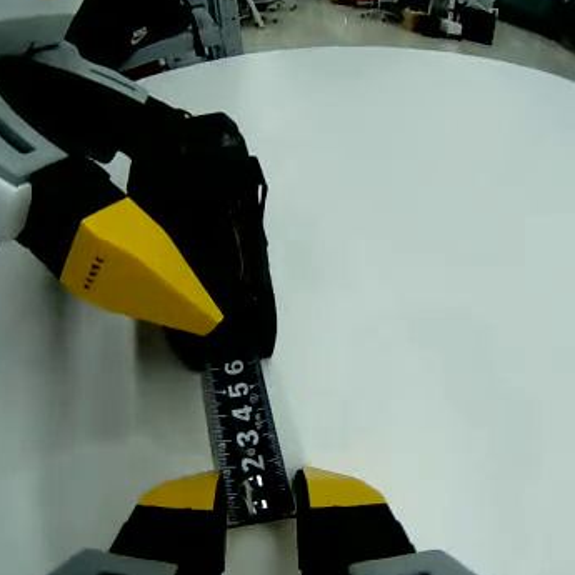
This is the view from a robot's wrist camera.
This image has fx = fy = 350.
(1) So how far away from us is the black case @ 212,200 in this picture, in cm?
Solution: 11.3 cm.
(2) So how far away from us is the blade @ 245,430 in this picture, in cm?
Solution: 12.2 cm.
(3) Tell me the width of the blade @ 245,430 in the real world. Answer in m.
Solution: Roughly 0.022 m.
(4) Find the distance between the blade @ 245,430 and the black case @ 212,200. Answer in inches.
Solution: About 3.2 in apart.
